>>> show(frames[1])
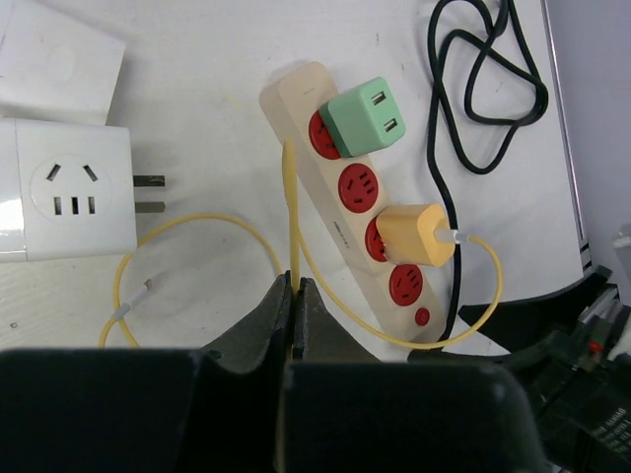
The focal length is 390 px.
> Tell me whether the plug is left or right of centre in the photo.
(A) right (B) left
(A) right
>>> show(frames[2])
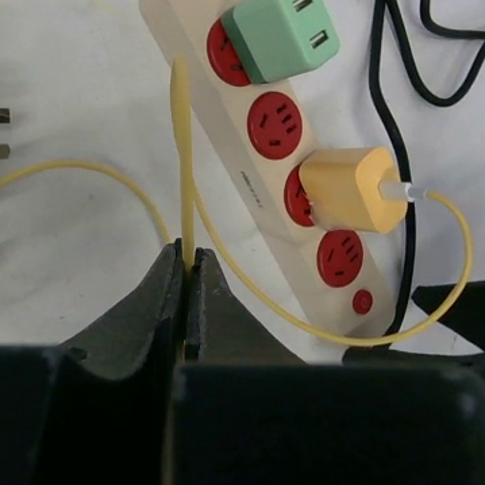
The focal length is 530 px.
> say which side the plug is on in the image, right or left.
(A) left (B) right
(B) right
